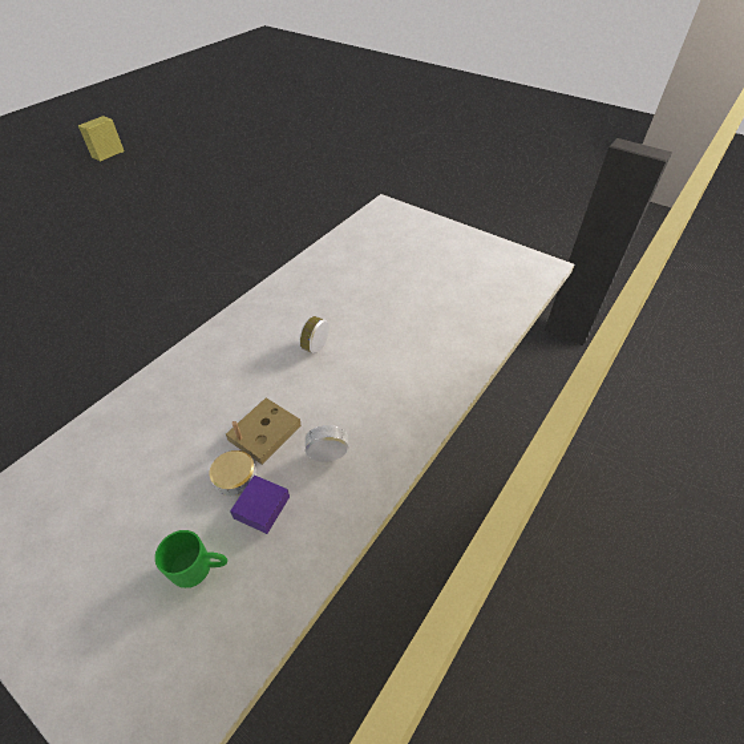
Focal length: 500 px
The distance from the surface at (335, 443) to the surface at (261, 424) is 18.3 centimetres.
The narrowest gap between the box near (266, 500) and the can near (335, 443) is 7.8 centimetres.
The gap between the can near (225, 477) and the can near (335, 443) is 10.1 centimetres.
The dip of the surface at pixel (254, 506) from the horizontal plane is 0°.
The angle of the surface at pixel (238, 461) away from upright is 90°.
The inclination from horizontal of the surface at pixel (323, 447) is 89°.
